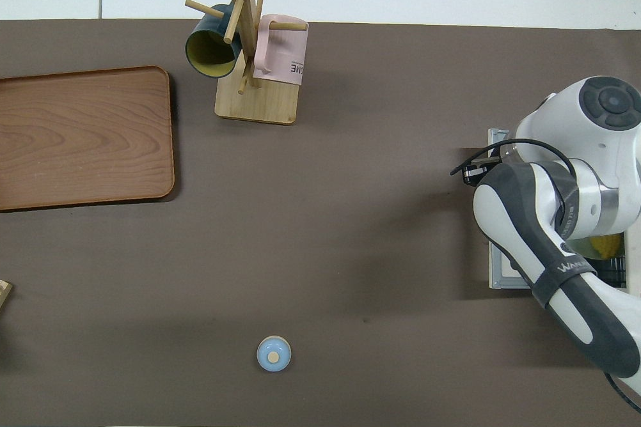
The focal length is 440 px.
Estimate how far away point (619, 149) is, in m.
0.47
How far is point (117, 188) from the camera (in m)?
0.85
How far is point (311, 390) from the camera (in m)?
0.82
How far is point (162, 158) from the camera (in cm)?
85.1
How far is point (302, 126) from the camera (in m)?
0.87
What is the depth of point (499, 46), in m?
0.89
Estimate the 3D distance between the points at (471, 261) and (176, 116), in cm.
64.2
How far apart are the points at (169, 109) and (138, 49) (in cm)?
14.5
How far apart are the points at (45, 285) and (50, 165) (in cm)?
23.1
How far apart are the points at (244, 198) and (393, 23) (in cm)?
46.4
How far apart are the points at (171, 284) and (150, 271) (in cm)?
4.9
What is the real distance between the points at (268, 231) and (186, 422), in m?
0.39
